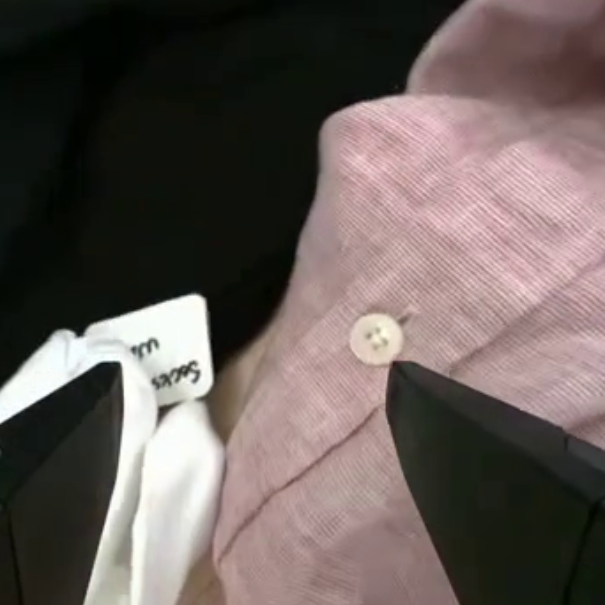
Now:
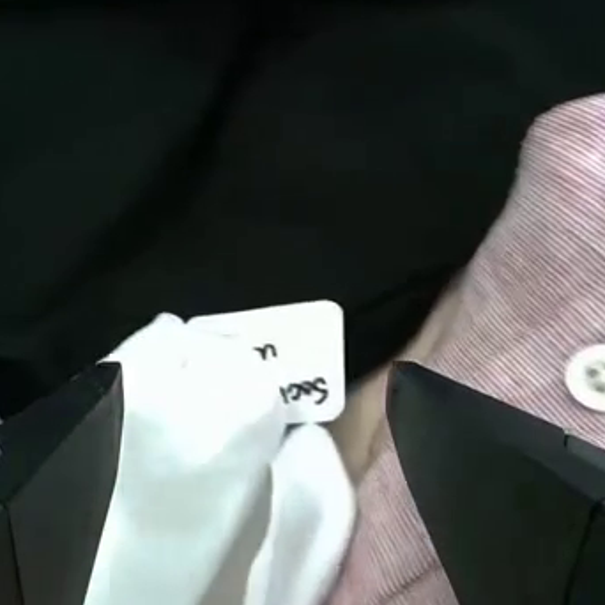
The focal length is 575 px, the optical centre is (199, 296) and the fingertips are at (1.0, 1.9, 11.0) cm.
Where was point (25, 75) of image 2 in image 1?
out of view
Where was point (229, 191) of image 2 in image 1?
[94, 216]
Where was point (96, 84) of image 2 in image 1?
out of view
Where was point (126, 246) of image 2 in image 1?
[17, 278]
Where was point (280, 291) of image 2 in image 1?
[151, 292]
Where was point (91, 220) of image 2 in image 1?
out of view
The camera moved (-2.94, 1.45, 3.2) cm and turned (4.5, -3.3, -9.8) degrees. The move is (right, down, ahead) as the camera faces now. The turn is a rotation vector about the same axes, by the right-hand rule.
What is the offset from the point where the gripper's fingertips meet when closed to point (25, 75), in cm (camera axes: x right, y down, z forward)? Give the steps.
Same point in image 1: out of view, so can't triangulate
Estimated depth ≈ 15.1 cm
Right of the camera = (x - centre x) · depth / focal length = (25 - 199) · 15.1 / 575 = -4.6 cm
Down from the camera = (y - centre y) · depth / focal length = (75 - 296) · 15.1 / 575 = -5.8 cm
From the fingertips = (right, down, depth) - fingertips = (-4.6, -5.8, 15.1) - (1.0, 1.9, 11.0) = (-5.6, -7.7, 4.1) cm
Would closing now pinch that exact spot? no
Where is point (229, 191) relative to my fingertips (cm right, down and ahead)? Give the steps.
Same point in image 1: (94, 216)
Lens distortion: small
Corrected for the turn = (94, 216) rotated by (-4.5, 3.3, 9.8) degrees = (140, 248)
Shift in x = 140 - 229 = -89 px
Pixels from centre = 140 - 199 = -59 px
Depth = (focal length · move right - pixels from centre · move ahead) / shift = (575 · (-2.94) - (-59) · 3.2) / (-89) = (-1690.5 - (-188.8)) / (-89) = -1501.7 / (-89) = 16.9 cm
Right of the camera = (x - centre x) · depth / focal length = (229 - 199) · 16.9 / 575 = 0.9 cm
Down from the camera = (y - centre y) · depth / focal length = (191 - 296) · 16.9 / 575 = -3.1 cm
From the fingertips = (right, down, depth) - fingertips = (0.9, -3.1, 16.9) - (1.0, 1.9, 11.0) = (-0.1, -5.0, 5.9) cm
Would closing now pinch that exact spot? no
